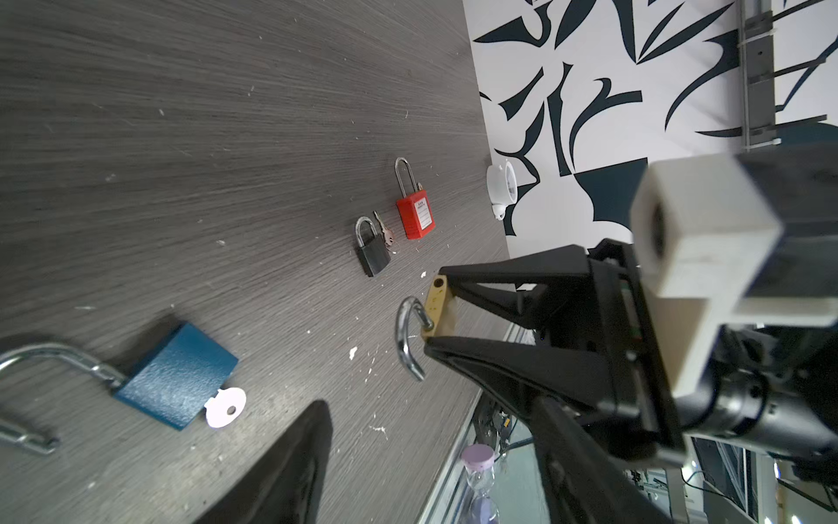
Hey, is the red padlock at pixel <414, 208> at most 50 centimeters away from the gripper's fingertips if you measure in a straight line?
yep

Is the black padlock at pixel <373, 253> to the left of the fingers?
yep

